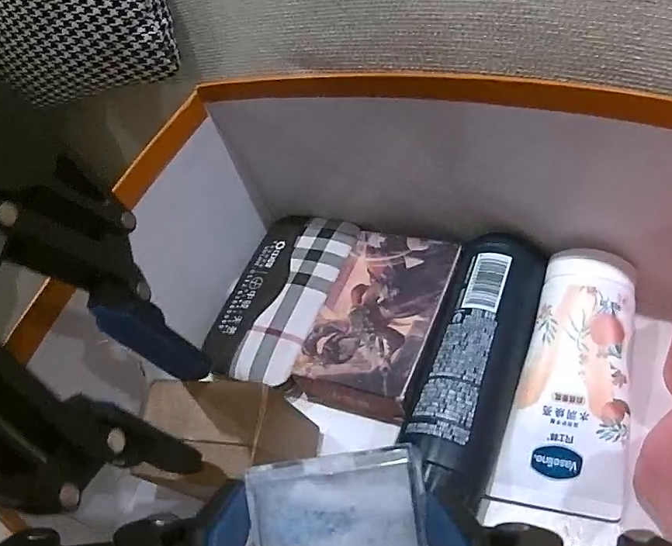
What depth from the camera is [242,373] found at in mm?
286

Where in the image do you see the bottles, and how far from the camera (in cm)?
(467, 340), 24.1 cm

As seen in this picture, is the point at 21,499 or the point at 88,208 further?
the point at 88,208

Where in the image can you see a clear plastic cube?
(343, 536)

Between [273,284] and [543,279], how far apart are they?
0.137 meters

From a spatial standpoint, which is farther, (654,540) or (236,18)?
(236,18)

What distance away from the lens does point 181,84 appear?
0.377m

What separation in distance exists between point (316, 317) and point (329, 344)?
19 millimetres

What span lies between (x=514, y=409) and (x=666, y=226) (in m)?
0.100

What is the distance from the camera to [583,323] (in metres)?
0.235

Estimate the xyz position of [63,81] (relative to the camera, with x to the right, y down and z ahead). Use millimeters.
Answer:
(-178, -133, 353)

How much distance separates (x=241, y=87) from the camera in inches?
10.97

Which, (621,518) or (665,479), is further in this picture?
(621,518)

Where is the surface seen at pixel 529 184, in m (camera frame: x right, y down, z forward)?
(0.082, -0.039, 0.244)

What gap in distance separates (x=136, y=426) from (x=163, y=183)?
0.141 meters

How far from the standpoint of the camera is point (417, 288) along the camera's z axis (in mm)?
278

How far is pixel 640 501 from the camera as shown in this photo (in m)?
0.200

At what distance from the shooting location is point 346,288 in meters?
0.293

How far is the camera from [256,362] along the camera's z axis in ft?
0.936
